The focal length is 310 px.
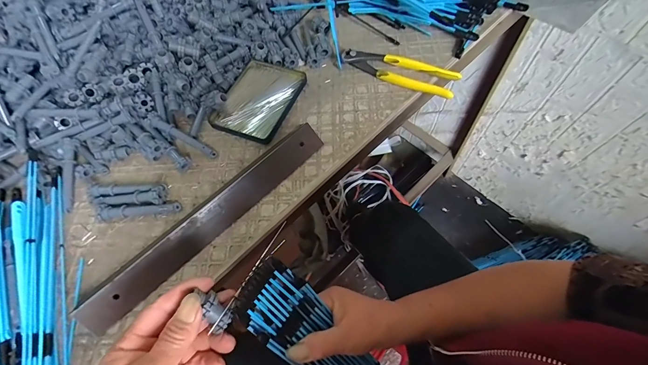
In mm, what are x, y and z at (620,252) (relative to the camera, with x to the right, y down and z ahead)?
(850, 200, 883)

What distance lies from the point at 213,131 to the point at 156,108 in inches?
3.11

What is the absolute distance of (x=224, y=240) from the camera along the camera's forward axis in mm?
349

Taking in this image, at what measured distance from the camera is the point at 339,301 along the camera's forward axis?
30.4 centimetres

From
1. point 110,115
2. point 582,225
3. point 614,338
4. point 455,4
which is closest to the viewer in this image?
point 614,338

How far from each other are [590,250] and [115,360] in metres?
1.186

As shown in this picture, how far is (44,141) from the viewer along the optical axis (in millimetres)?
412

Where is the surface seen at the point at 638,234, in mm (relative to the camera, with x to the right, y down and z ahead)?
(821, 134, 804)

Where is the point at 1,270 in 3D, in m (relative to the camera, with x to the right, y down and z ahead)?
(-0.326, 0.088, 0.311)

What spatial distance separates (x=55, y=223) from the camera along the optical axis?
365 millimetres

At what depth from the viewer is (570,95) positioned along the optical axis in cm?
70.4

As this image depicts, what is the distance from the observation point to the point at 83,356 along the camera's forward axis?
305mm

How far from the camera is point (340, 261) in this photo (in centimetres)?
112.1

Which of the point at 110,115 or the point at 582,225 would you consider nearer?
the point at 110,115

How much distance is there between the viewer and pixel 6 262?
31.5 cm

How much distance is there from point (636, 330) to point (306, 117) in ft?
1.236

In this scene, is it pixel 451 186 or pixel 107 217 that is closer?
pixel 107 217

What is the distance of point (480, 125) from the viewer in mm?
971

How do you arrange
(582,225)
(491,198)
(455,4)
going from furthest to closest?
1. (491,198)
2. (582,225)
3. (455,4)

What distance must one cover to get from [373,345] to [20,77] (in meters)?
0.569

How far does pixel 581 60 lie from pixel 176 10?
0.770m

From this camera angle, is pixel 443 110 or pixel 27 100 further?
pixel 443 110

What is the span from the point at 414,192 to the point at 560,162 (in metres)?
0.412
